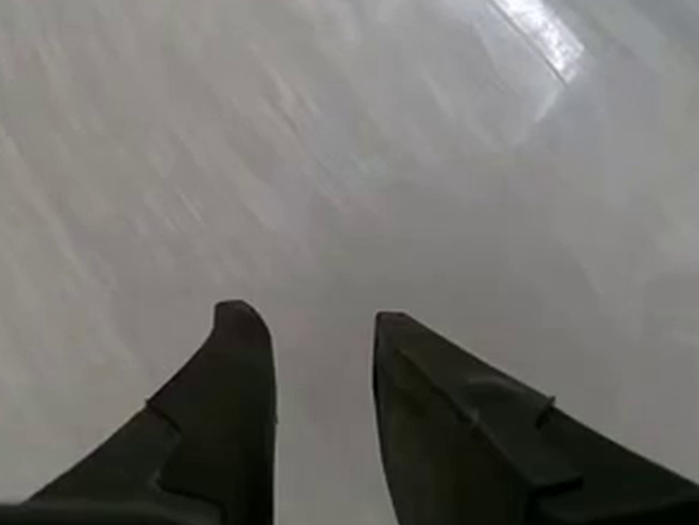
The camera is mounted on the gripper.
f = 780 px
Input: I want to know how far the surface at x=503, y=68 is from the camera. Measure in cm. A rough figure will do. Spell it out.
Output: Fifteen centimetres.
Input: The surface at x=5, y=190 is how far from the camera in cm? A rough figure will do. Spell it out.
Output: Seventeen centimetres.
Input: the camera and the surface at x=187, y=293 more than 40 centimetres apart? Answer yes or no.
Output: No.
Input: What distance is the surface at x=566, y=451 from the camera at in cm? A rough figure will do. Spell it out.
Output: Seven centimetres.
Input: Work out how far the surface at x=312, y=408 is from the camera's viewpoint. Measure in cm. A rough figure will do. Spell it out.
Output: Sixteen centimetres.
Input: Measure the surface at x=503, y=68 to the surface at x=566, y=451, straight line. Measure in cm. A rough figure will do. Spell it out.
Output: Ten centimetres.
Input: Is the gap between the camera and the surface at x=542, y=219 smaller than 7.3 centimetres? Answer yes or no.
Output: No.
